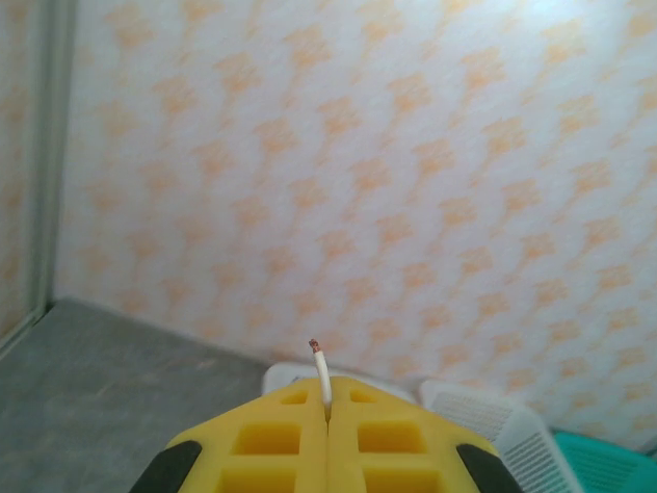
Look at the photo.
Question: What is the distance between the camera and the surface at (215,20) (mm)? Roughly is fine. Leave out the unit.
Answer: 494

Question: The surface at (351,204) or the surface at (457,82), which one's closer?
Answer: surface at (457,82)

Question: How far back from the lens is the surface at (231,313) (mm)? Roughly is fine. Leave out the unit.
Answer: 715

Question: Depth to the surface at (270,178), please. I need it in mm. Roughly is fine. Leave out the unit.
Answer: 592

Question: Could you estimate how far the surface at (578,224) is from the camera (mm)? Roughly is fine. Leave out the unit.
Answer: 608

